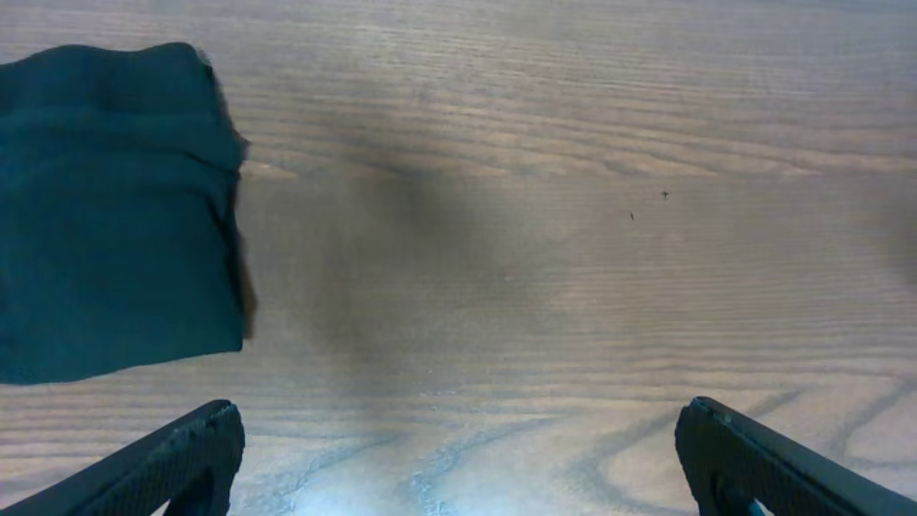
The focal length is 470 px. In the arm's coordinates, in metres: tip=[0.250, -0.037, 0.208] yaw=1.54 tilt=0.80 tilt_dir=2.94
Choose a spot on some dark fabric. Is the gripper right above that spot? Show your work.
Dark fabric: at (122, 145)
Going straight down, the gripper lands at: (403, 419)
Error right in the picture ≈ -0.181 m
Error up in the picture ≈ 0.157 m
Picture right, in the arm's axes = (cos(yaw), sin(yaw)) = (cos(1.54), sin(1.54)) = (0.031, 1.000)
Picture up, in the arm's axes = (-sin(yaw), cos(yaw)) = (-1.000, 0.031)
Move = error right × picture right + error up × picture up = -0.181 × (0.031, 1.000) + 0.157 × (-1.000, 0.031) = (-0.163, -0.176) m
New position = tip + move = (0.250, -0.037) + (-0.163, -0.176) = (0.087, -0.213) m
Distance to move = √((-0.163)² + (-0.176)²) = 0.240 m
Lined up (within 0.02 m)? 0.240 ≥ 0.02, so no
